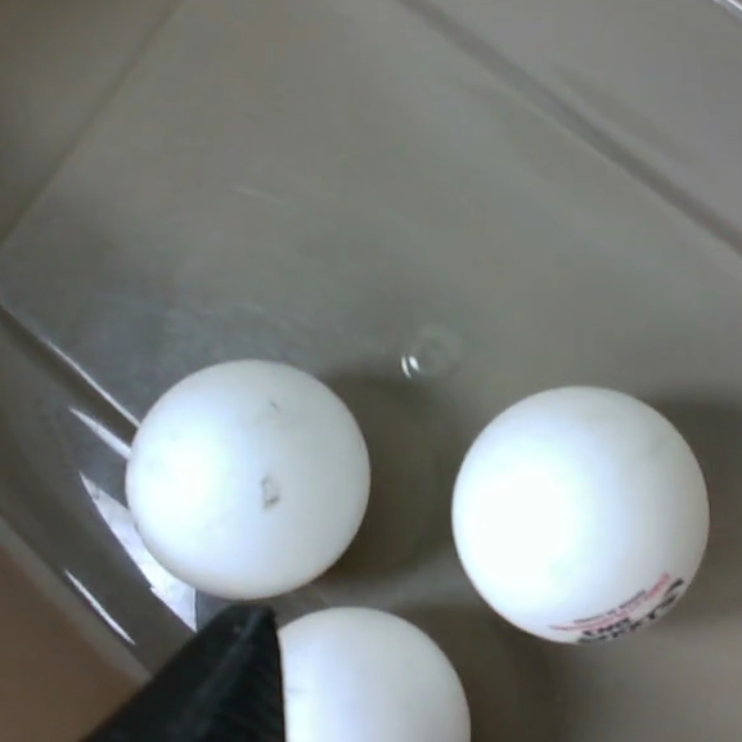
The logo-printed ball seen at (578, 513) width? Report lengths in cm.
3.8 centimeters
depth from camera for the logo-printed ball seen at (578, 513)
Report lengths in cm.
16.9 centimeters
